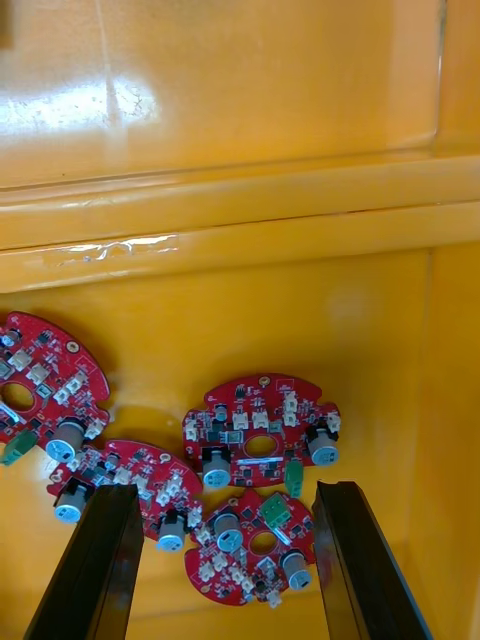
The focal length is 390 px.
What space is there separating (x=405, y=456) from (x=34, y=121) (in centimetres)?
28.7

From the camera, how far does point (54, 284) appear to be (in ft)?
0.462

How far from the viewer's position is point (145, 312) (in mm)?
213

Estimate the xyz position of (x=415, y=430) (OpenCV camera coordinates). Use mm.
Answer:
(118, 77, 249)

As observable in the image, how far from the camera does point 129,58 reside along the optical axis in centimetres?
17.4

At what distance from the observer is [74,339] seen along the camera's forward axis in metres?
0.201

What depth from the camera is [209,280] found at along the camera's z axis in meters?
0.210

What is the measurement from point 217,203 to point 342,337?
124 millimetres

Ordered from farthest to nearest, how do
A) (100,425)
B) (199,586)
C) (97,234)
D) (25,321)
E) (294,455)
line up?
(199,586) → (294,455) → (100,425) → (25,321) → (97,234)

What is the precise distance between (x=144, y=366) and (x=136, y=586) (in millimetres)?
179

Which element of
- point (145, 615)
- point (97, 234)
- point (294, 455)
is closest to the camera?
point (97, 234)

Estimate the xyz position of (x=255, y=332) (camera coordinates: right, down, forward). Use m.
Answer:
(0.014, 0.012, 0.221)

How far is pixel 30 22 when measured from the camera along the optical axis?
0.549 feet

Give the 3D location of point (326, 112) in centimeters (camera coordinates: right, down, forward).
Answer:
(4.6, -9.4, 18.6)

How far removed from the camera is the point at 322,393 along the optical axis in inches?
9.33

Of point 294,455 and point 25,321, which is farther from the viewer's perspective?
point 294,455

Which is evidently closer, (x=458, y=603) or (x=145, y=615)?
(x=458, y=603)

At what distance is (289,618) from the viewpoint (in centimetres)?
29.4

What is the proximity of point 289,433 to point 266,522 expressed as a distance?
0.065m

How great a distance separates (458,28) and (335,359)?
167 mm

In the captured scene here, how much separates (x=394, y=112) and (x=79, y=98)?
0.487 ft

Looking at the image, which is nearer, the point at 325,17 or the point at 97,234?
the point at 97,234

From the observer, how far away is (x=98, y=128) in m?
0.183
